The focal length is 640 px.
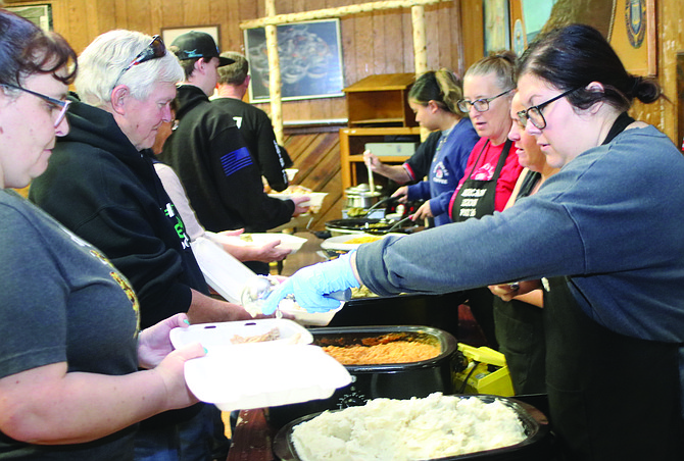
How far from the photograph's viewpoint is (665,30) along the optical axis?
2.19m

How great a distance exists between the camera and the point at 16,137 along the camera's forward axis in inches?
41.1

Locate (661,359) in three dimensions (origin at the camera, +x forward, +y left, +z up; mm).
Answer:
(1240, -619, -251)

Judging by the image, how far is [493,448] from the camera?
48.6 inches

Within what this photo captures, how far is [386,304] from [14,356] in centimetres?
139

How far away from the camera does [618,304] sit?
125 centimetres

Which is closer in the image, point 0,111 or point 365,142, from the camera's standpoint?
point 0,111

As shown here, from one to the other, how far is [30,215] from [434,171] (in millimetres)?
3092

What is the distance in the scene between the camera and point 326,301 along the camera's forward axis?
1.47 m

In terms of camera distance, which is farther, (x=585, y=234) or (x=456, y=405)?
(x=456, y=405)

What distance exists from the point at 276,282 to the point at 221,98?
6.75ft

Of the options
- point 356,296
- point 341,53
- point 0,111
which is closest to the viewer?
point 0,111

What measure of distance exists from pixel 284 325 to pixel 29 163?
695 mm

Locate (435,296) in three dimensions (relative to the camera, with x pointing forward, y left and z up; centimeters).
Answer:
(218, -32, -22)

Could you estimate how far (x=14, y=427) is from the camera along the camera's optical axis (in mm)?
958

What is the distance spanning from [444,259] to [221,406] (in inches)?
19.6

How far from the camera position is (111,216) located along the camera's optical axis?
1.52 metres

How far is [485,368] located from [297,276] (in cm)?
85

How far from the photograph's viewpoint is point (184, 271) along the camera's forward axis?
1765 mm

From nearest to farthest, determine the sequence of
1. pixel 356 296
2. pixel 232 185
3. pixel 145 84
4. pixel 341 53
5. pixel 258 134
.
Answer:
pixel 145 84
pixel 356 296
pixel 232 185
pixel 258 134
pixel 341 53

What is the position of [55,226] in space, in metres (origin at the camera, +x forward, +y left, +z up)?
(1.10, 0.49, 0.01)

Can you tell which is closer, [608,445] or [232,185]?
[608,445]

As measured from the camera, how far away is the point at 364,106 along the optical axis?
6375 mm
